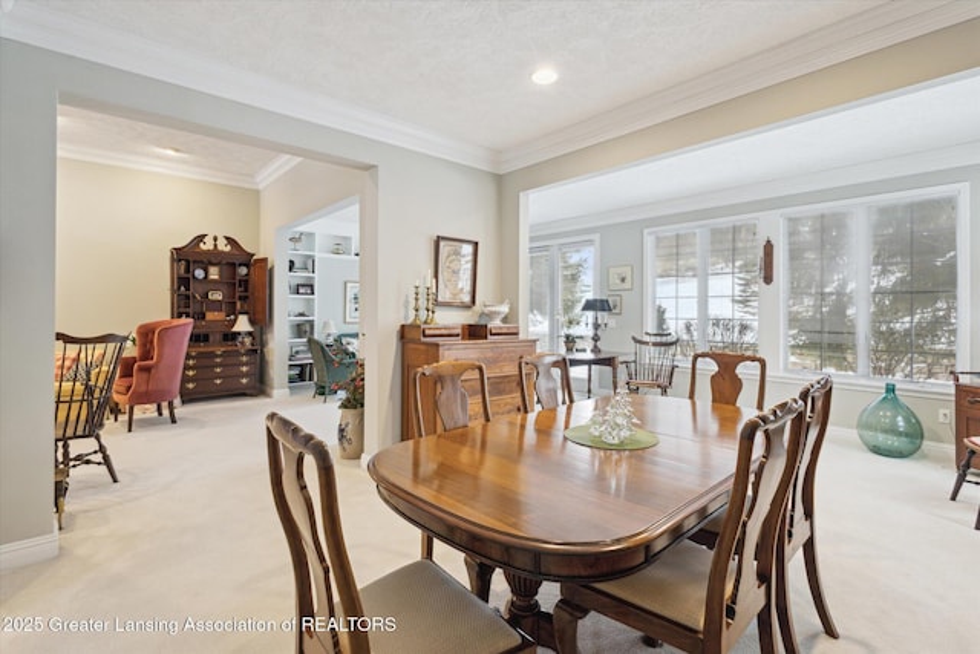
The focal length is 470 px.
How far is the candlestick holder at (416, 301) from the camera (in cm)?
377.9
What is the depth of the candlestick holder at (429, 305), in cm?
382.4
